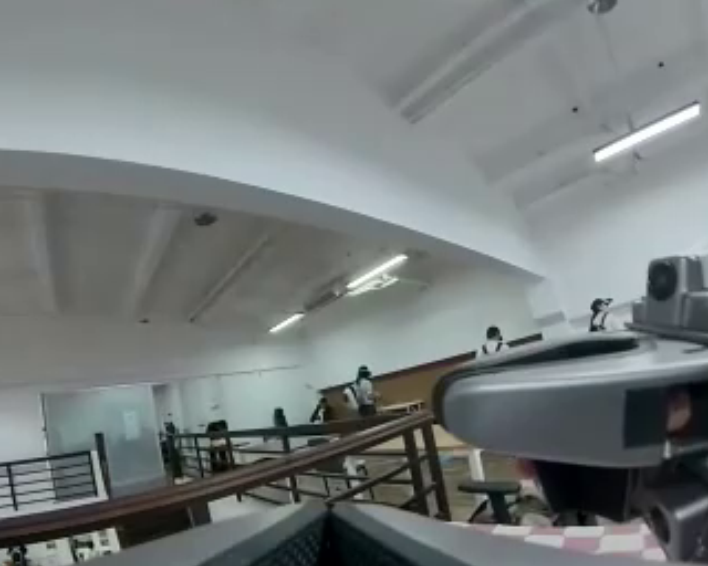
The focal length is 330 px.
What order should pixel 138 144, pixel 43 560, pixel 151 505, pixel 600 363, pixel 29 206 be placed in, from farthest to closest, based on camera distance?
pixel 43 560
pixel 29 206
pixel 138 144
pixel 151 505
pixel 600 363

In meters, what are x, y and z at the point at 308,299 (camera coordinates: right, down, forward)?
(-0.773, 0.275, 5.691)

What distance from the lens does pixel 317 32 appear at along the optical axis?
218.7cm

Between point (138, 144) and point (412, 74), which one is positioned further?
point (412, 74)

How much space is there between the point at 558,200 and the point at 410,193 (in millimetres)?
3178

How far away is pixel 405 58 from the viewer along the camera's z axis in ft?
8.387

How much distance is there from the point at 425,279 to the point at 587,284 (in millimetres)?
2417

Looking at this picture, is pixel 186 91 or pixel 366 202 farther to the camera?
pixel 366 202

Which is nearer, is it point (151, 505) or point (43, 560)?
point (151, 505)

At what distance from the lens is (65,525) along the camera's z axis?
52.8cm

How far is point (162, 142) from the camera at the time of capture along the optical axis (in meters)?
1.193

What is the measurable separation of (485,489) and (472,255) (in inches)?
87.41

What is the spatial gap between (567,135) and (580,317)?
7.514 ft

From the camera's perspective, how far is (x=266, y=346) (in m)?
5.441

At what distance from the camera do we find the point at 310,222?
5.958 ft

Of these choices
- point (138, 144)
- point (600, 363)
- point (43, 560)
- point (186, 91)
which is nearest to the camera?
point (600, 363)

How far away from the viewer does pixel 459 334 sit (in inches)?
204.45

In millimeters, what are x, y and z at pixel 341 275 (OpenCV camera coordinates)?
(-200, -135, 5622)

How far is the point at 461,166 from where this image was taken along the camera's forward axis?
3.412m

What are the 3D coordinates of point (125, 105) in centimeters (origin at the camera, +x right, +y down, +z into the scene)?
(-89.6, -76.6, 113.1)

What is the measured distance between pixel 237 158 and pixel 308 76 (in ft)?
3.532

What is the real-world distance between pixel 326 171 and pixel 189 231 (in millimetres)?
2438

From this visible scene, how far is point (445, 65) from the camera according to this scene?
2531mm
